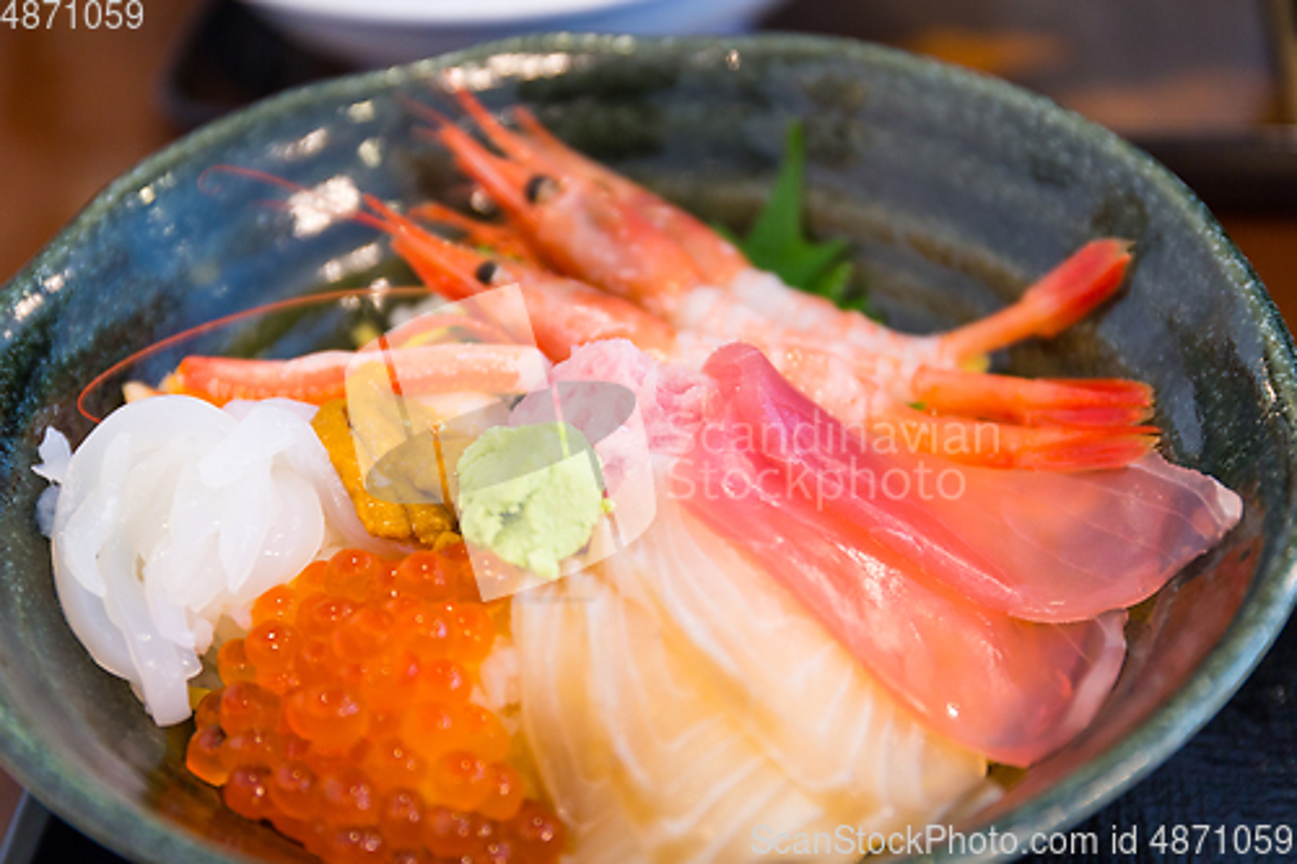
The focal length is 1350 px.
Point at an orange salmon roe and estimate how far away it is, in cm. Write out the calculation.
Position in the image: (372, 720)
Endpoints: (252, 613), (548, 862)
Size in the image = √((548 − 252)² + (862 − 613)²) = 387 px
Real size ≈ 4.4 cm
Depth = focal length × real size ÷ size in the image = 1350 × 4.4 ÷ 387 = 15.3 cm
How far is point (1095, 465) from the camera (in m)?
0.180
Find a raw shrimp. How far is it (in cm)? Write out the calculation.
Position in the image: (823, 372)
Endpoints: (398, 247), (1145, 450)
Size in the image = √((1145 − 398)² + (450 − 247)²) = 774 px
Real size ≈ 11.0 cm
Depth = focal length × real size ÷ size in the image = 1350 × 11.0 ÷ 774 = 19.2 cm
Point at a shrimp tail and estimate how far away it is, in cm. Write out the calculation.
Position in the image: (1015, 442)
Endpoints: (872, 432), (1147, 450)
Size in the image = √((1147 − 872)² + (450 − 432)²) = 276 px
Real size ≈ 3.8 cm
Depth = focal length × real size ÷ size in the image = 1350 × 3.8 ÷ 276 = 18.6 cm
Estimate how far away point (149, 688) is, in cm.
16.4
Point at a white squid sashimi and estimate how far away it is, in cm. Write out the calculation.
Position in the image: (188, 530)
Endpoints: (84, 642), (302, 406)
Size in the image = √((302 − 84)² + (642 − 406)²) = 321 px
Real size ≈ 4.0 cm
Depth = focal length × real size ÷ size in the image = 1350 × 4.0 ÷ 321 = 16.8 cm
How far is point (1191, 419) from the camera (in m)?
0.179
